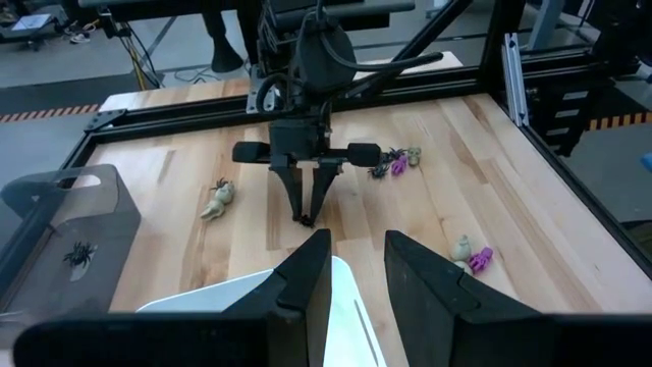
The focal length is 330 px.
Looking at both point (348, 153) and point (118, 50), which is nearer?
point (348, 153)

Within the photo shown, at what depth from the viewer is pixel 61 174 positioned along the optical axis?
436mm

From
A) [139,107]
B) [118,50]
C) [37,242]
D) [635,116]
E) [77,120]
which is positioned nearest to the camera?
[37,242]

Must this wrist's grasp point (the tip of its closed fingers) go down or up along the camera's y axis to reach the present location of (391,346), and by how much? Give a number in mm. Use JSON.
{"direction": "down", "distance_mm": 134}

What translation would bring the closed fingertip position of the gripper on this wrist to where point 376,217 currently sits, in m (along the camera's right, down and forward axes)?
(0.051, 0.021, 0.315)

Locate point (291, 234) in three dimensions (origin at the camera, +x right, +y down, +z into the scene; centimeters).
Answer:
(-4.7, 6.1, 41.8)

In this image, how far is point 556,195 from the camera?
425 millimetres

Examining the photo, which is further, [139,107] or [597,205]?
[139,107]

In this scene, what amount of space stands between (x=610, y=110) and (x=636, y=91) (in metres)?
0.347

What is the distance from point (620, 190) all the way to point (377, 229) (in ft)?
5.252

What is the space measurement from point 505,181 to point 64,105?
304.1 cm

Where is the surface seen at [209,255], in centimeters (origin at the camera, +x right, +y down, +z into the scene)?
(-14.7, 8.5, 40.5)

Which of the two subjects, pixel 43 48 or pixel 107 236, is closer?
pixel 107 236

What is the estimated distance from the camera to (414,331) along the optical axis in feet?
0.260

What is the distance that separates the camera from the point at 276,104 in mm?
589

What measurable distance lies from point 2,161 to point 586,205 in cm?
284.4

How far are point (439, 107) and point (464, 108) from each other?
4.2 centimetres

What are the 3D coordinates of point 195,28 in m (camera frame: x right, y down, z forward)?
(-1.327, -1.571, 3.247)

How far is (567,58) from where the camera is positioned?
0.622 meters

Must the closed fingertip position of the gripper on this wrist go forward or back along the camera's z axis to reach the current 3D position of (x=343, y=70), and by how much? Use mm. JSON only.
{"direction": "forward", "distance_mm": 226}

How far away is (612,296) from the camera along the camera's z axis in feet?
1.081

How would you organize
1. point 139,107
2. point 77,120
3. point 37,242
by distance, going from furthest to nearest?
point 77,120 → point 139,107 → point 37,242

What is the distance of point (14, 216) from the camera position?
432mm

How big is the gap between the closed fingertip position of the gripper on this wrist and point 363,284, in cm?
26.8

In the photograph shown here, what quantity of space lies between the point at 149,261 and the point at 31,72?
3597 millimetres

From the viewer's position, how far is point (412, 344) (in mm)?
81

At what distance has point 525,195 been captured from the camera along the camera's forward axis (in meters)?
0.430
